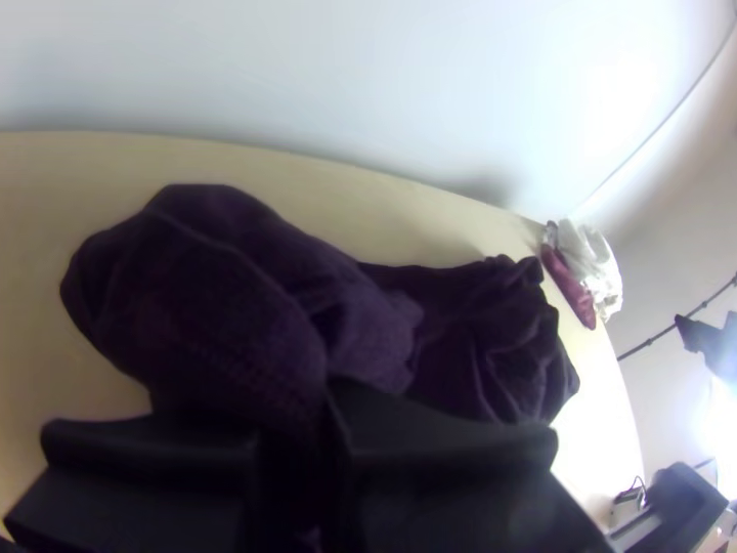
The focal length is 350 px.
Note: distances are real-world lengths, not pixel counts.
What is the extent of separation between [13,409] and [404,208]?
0.486 metres

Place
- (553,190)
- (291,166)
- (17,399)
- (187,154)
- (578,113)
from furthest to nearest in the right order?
(553,190) > (578,113) > (291,166) > (187,154) > (17,399)

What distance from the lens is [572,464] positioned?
42.3 centimetres

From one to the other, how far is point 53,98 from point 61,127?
0.051 m

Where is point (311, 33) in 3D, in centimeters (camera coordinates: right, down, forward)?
(-5.8, -32.2, 38.3)

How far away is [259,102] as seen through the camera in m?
0.452

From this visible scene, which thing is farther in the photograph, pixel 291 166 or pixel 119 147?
pixel 291 166

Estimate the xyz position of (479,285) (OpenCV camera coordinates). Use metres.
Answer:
(0.131, 0.010, 0.400)

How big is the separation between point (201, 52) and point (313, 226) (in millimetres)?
276

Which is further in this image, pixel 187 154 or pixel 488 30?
pixel 488 30

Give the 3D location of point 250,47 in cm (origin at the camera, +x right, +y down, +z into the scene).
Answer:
(-13.7, -30.0, 37.0)

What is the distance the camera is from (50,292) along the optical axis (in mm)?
181

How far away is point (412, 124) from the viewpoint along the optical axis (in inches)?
23.30

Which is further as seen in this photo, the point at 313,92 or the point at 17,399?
the point at 313,92

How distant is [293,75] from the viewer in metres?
0.433

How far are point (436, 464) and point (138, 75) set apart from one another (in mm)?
503

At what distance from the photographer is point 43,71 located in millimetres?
243

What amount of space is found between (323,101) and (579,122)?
0.658m

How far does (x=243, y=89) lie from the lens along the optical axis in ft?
1.384

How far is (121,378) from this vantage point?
0.617 ft

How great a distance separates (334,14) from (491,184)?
1.937 ft

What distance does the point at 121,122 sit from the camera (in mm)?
373

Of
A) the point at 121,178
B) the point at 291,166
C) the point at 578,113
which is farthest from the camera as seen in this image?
the point at 578,113
